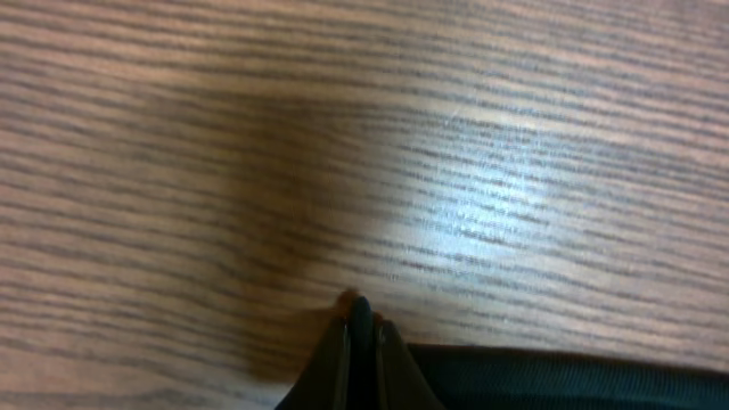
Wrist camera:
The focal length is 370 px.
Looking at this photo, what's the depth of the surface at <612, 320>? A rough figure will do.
Somewhere near 0.10 meters.

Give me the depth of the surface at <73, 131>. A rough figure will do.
It's roughly 0.10 meters from the lens.

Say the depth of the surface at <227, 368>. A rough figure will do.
Looks like 0.10 meters.

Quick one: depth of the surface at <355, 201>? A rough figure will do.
Its depth is about 0.10 meters.

